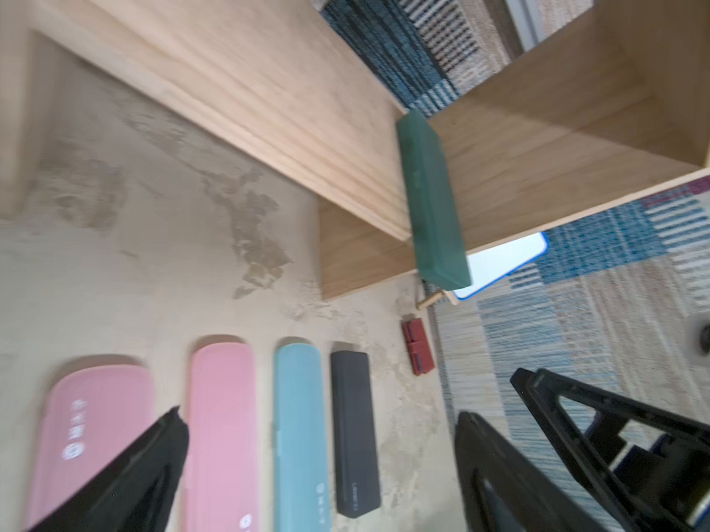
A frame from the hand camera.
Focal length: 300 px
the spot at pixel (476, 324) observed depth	30.8 inches
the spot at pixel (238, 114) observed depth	6.6 inches
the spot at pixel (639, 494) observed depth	6.3 inches
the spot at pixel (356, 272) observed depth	18.1 inches
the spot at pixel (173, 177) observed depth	13.7 inches
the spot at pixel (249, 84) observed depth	7.1 inches
